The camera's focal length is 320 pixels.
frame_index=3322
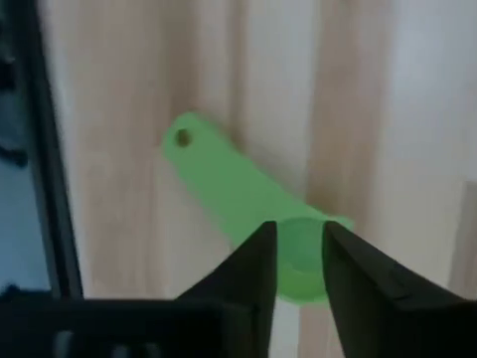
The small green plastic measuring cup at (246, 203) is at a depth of 14.9 centimeters.
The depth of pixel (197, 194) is 15.7 centimeters.
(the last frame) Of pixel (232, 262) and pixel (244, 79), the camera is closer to pixel (232, 262).
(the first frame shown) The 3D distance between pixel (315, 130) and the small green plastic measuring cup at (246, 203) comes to 5.1 centimeters.
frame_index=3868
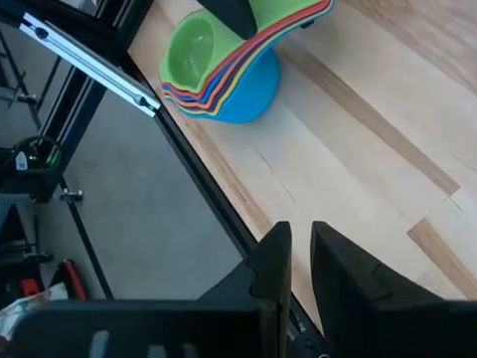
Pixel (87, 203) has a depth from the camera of 206.3 centimeters.
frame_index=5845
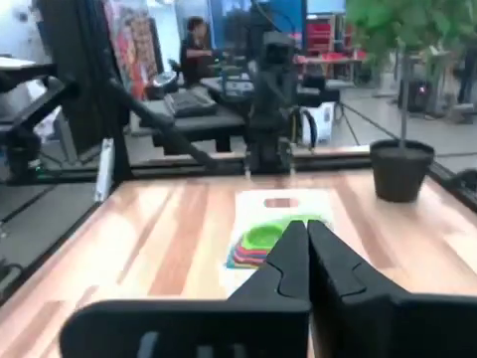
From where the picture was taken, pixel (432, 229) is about 51.2 centimeters away.
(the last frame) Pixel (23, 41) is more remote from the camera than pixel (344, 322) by 342.3 centimeters.
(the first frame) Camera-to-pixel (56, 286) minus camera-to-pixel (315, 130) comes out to 2.8 centimeters.
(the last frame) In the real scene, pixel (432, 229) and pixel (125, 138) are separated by 68.5 centimeters, point to point.
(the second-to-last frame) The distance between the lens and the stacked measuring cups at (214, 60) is 22.3 centimeters.
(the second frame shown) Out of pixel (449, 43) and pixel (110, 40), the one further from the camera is pixel (110, 40).
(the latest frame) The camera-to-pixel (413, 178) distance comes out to 57.4 centimeters.
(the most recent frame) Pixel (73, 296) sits 43.9 centimeters from the camera.
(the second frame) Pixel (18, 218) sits 255.2 centimeters from the camera.
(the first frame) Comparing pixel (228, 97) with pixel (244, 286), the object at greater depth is pixel (228, 97).
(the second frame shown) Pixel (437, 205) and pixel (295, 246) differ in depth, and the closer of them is pixel (437, 205).
